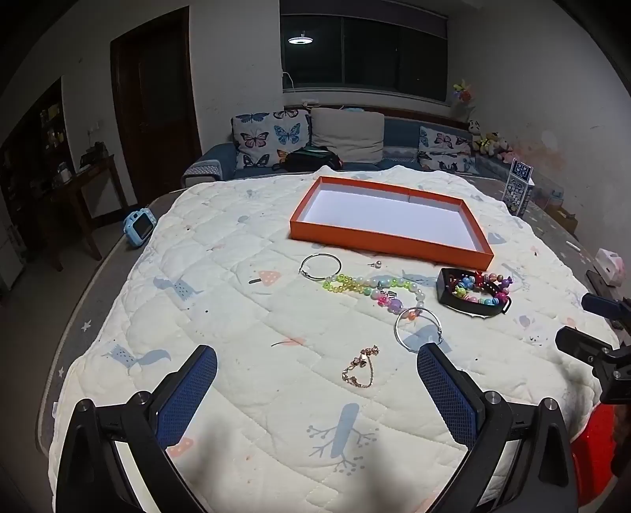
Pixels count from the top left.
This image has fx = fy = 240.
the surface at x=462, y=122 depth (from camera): 193 cm.
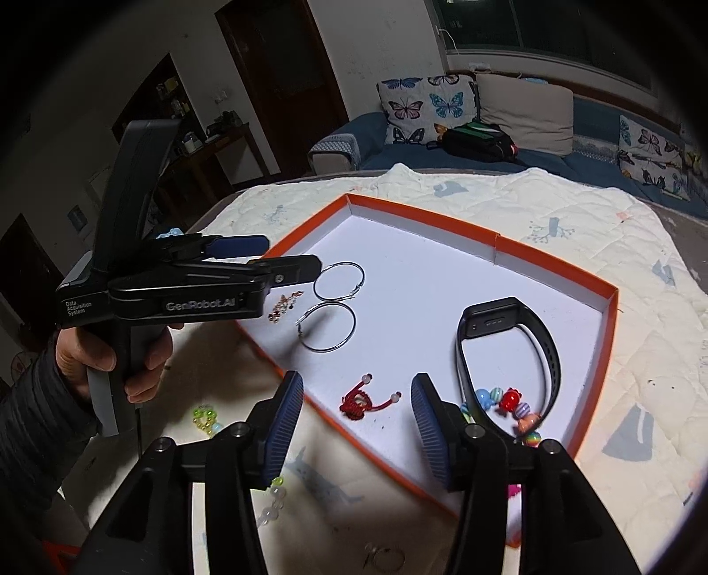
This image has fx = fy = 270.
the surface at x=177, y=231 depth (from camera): 43 cm.
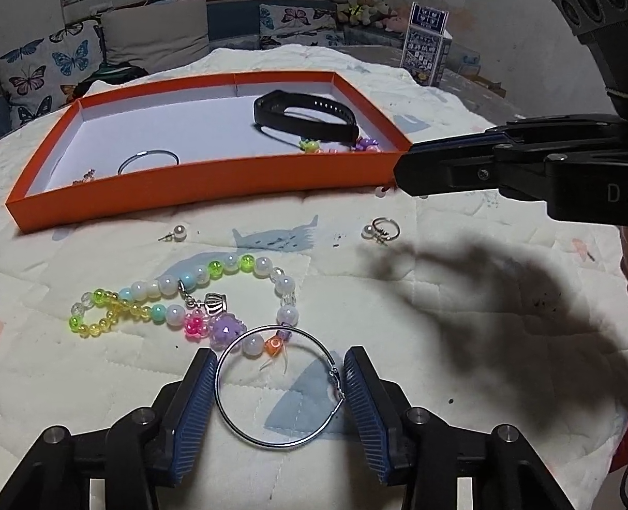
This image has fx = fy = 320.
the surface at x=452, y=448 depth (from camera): 6 cm.
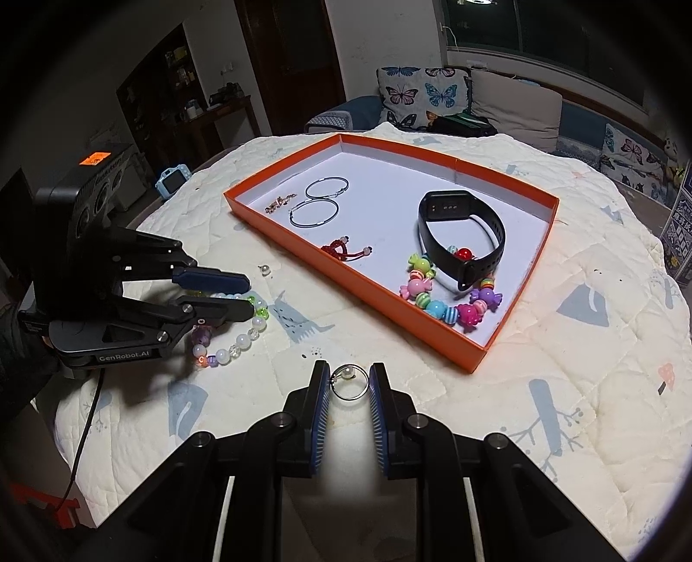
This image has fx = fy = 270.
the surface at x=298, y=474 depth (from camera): 7 cm.
